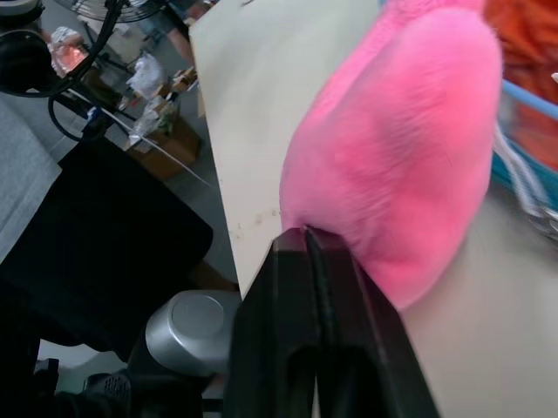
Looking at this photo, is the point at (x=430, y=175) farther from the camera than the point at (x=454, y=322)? nope
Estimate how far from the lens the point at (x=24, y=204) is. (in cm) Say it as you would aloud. forty-seven centimetres
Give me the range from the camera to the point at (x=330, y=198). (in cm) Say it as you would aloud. eight centimetres
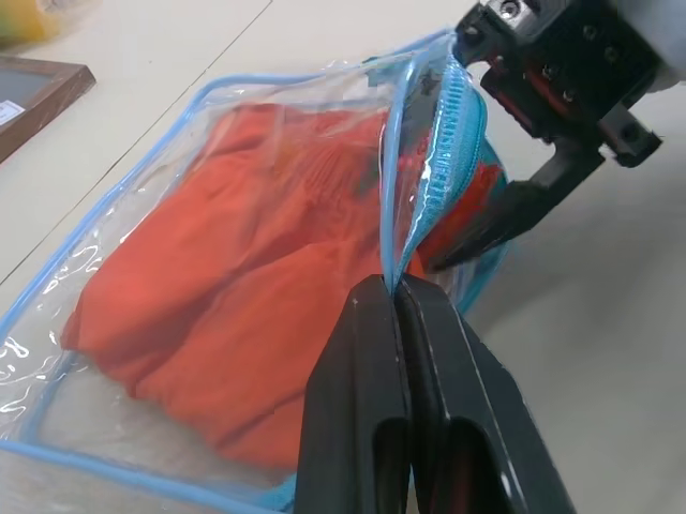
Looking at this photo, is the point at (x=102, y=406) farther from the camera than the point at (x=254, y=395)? yep
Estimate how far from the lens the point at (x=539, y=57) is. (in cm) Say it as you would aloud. fifteen centimetres
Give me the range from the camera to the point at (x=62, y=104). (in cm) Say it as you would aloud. thirty-eight centimetres
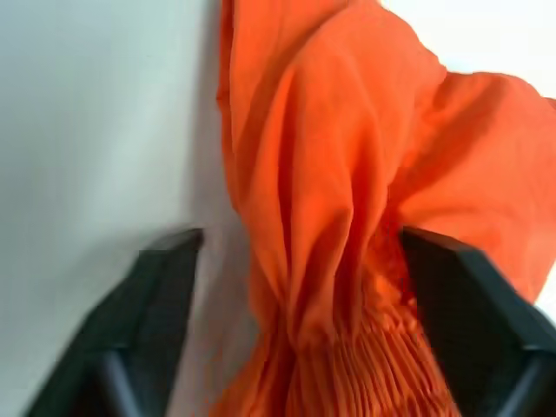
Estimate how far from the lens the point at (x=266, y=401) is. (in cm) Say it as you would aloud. eight centimetres
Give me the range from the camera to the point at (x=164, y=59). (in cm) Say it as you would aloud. eleven centimetres
